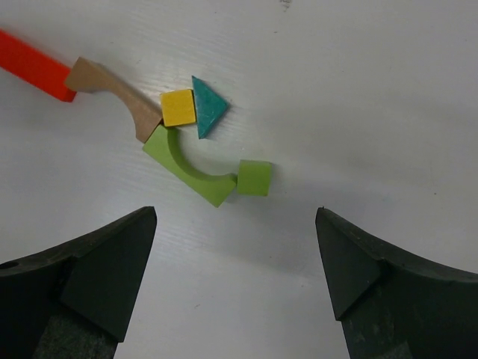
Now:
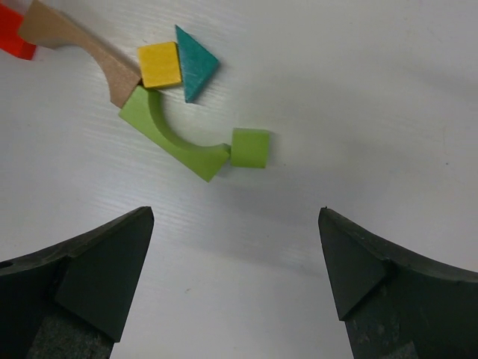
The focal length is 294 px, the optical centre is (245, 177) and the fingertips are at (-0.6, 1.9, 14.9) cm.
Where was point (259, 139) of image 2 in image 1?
[262, 169]
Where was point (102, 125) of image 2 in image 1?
[128, 156]
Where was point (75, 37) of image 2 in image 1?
[108, 84]
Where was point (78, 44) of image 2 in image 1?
[111, 90]
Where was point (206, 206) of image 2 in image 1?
[215, 229]
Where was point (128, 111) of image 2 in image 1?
[150, 145]
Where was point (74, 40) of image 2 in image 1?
[107, 87]
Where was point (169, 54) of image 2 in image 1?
[186, 99]
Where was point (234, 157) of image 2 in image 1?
[240, 185]
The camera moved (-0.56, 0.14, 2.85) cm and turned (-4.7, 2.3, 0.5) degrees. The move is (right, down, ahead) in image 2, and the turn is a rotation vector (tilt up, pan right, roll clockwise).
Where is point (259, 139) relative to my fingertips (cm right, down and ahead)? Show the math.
Match in image 1: (262, 169)
Lens distortion: small
Without the rotation = (262, 169) rotated by (4.7, -2.3, -0.5) degrees = (250, 145)
Shift in x = 250 - 259 = -9 px, too small to triangulate
Estimated depth ≈ 19.5 cm
Right of the camera = (x - centre x) * depth / focal length = (259 - 245) * 19.5 / 294 = 0.9 cm
Down from the camera = (y - centre y) * depth / focal length = (139 - 177) * 19.5 / 294 = -2.5 cm
Offset = (right, down, depth) - fingertips = (0.9, -2.5, 19.5) - (-0.6, 1.9, 14.9) = (1.5, -4.4, 4.6) cm
If I closed now, would that point be between the fingertips? no
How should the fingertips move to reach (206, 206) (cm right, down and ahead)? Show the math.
Match in image 1: (215, 229)
Lens distortion: small
Without the rotation = (215, 229) rotated by (4.7, -2.3, -0.5) degrees = (204, 205)
Shift in x = 204 - 206 = -2 px, too small to triangulate
Estimated depth ≈ 23.2 cm
Right of the camera = (x - centre x) * depth / focal length = (206 - 245) * 23.2 / 294 = -3.1 cm
Down from the camera = (y - centre y) * depth / focal length = (206 - 177) * 23.2 / 294 = 2.3 cm
Offset = (right, down, depth) - fingertips = (-3.1, 2.3, 23.2) - (-0.6, 1.9, 14.9) = (-2.5, 0.4, 8.3) cm
If I closed now, would that point be between the fingertips? no
